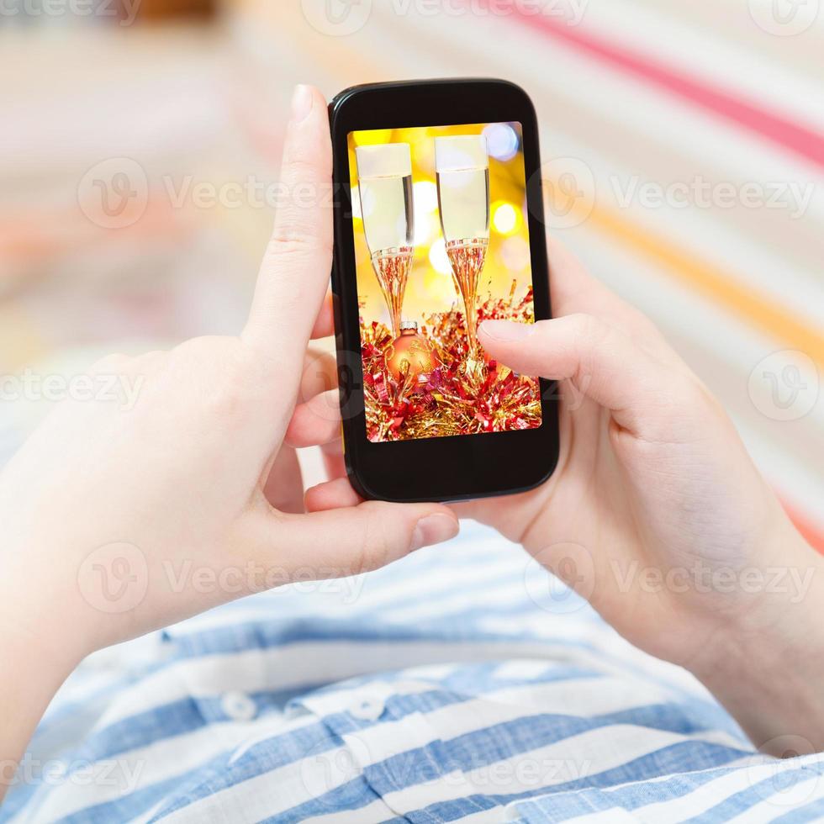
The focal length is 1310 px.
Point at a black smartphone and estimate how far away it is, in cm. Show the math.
Position in the image: (440, 287)
Endpoints: (430, 82), (446, 499)
Apparent size = sqrt((446 - 430)^2 + (499 - 82)^2) = 417 px
Physical size ≈ 11.8 cm
Distance from the camera = focal length * physical size / apparent size = 1310 * 11.8 / 417 = 37.1 cm
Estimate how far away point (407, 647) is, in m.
0.44
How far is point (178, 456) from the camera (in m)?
0.32
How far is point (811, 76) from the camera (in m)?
0.49
